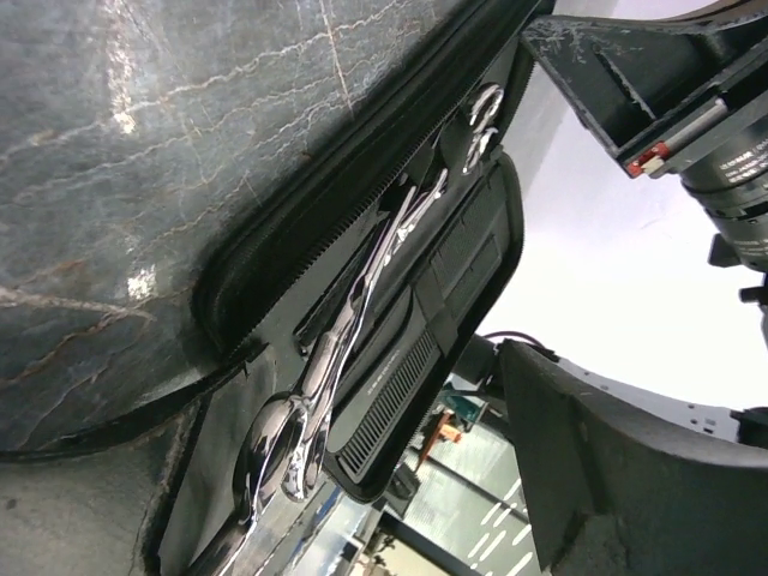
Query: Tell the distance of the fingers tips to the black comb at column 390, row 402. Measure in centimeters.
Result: 10.3
